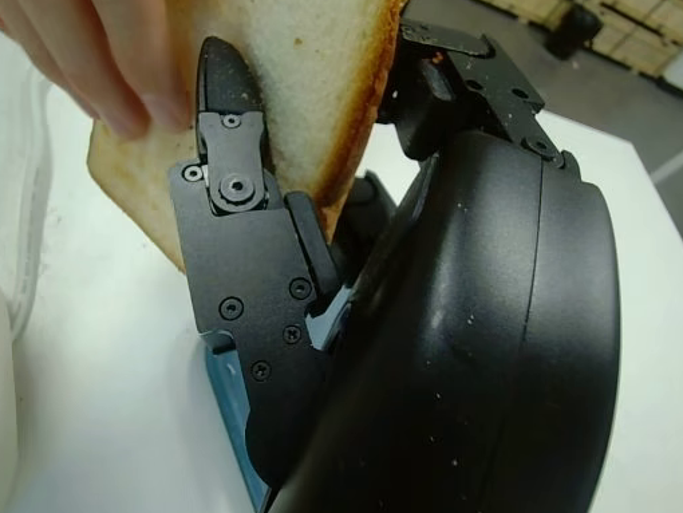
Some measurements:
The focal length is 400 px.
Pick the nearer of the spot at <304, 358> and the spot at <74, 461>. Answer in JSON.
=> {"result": "spot at <304, 358>"}
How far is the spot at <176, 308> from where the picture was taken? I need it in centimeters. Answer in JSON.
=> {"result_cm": 22.5}
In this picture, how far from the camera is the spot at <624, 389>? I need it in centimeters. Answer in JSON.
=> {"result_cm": 34.7}
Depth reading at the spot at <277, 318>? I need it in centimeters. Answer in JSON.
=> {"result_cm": 7.1}
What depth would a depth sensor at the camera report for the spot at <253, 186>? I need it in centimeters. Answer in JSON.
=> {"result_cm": 7.6}
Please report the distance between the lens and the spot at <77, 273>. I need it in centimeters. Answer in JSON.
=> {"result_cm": 21.4}
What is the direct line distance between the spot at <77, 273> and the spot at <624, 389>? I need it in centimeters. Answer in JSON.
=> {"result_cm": 41.3}
